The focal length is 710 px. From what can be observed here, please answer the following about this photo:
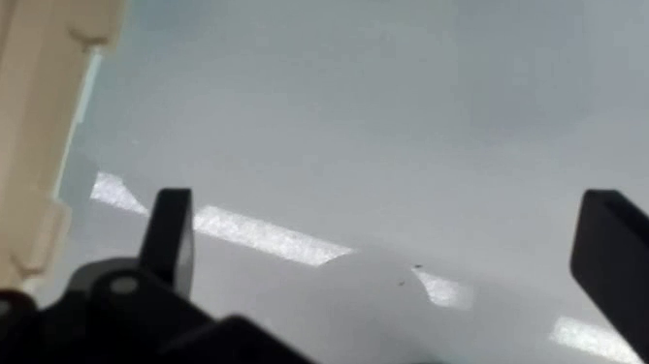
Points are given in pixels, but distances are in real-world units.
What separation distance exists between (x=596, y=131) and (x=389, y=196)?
90mm

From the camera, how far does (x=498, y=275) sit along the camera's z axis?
314 mm

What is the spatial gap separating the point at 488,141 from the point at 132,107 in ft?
0.476

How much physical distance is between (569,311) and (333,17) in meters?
0.164

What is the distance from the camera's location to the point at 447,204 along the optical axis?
0.303 meters

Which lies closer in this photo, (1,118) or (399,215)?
(1,118)

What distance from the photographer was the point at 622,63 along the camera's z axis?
0.304 meters

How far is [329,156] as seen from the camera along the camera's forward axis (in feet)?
0.949

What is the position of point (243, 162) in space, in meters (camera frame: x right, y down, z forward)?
(-0.032, -0.008, 0.283)

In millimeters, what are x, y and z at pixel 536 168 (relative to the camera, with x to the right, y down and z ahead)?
(87, -6, 307)

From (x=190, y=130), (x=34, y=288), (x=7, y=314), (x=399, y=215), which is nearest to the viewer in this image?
(x=7, y=314)

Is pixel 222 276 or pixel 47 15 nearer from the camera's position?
pixel 47 15

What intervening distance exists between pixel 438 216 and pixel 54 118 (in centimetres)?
15.9

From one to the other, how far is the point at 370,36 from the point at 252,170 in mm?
71

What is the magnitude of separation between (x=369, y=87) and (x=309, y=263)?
0.076 metres

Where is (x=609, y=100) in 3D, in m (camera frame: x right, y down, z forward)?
(0.116, -0.034, 0.307)

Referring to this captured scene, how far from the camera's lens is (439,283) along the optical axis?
12.20 inches

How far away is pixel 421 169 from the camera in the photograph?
0.977 ft

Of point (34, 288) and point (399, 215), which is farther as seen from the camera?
point (399, 215)

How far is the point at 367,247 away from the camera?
300 mm

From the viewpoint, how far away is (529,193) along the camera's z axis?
309mm

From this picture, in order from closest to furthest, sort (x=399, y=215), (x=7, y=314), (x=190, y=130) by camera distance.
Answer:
1. (x=7, y=314)
2. (x=190, y=130)
3. (x=399, y=215)

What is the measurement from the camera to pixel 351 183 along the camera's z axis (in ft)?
0.963
